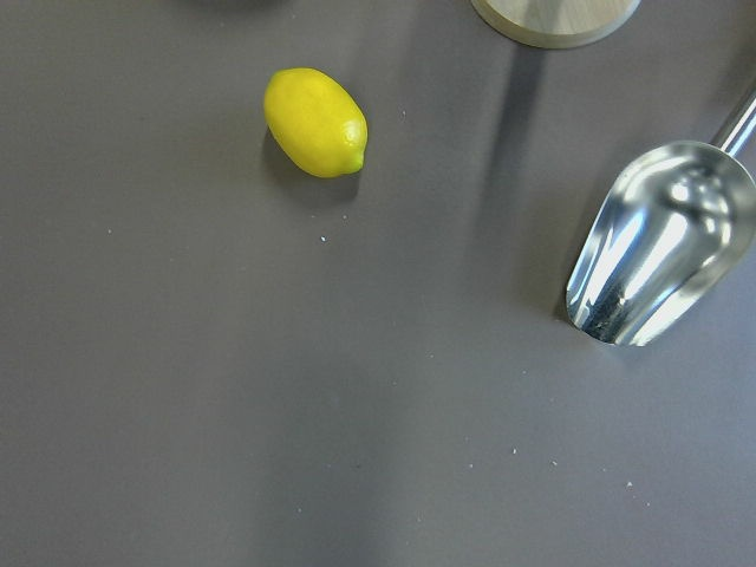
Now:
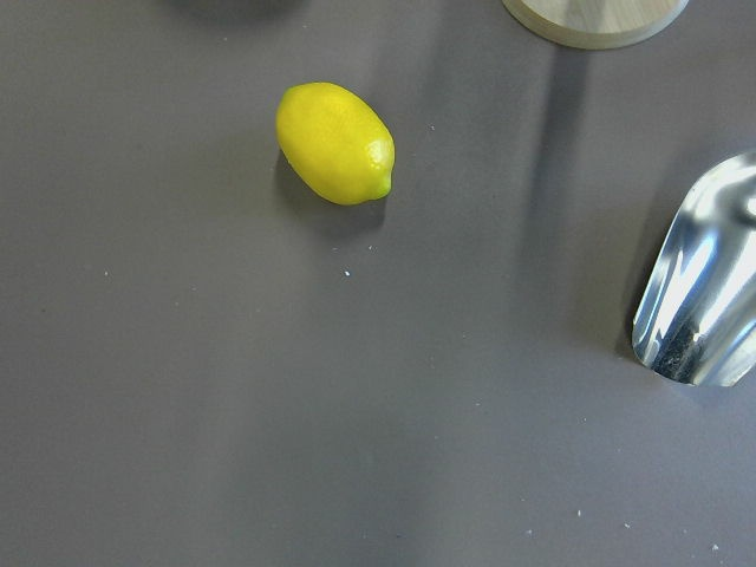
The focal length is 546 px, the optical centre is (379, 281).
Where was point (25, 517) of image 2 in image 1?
[31, 442]
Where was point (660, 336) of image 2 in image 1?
[590, 302]
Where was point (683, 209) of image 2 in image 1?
[613, 192]
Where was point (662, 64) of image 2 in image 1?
[609, 64]
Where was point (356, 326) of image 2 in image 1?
[328, 285]
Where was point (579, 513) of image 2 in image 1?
[514, 451]
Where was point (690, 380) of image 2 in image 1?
[614, 341]
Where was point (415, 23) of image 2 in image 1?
[392, 18]
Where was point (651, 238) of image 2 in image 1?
[590, 217]
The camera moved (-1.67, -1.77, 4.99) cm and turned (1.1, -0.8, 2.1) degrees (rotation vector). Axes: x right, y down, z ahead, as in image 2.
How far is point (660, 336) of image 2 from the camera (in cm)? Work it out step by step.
Match in image 1: (590, 302)
Lens distortion: small
Corrected for the turn = (590, 302) rotated by (-1.1, 0.8, -2.1) degrees = (600, 305)
Disparity in x = 600 - 660 = -60 px
Pixels from centre = 600 - 379 = 221 px
Depth = (focal length · move right - pixels from centre · move ahead) / disparity = (546 · (-1.67) - 221 · 4.99) / (-60) = (-911.82 - 1102.79) / (-60) = -2014.61 / (-60) = 33.6 cm
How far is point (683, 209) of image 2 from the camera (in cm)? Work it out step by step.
Match in image 1: (613, 192)
Lens distortion: small
Corrected for the turn = (613, 192) rotated by (-1.1, 0.8, -2.1) degrees = (618, 194)
Disparity in x = 618 - 683 = -65 px
Pixels from centre = 618 - 379 = 239 px
Depth = (focal length · move right - pixels from centre · move ahead) / disparity = (546 · (-1.67) - 239 · 4.99) / (-65) = (-911.82 - 1192.61) / (-65) = -2104.43 / (-65) = 32.4 cm
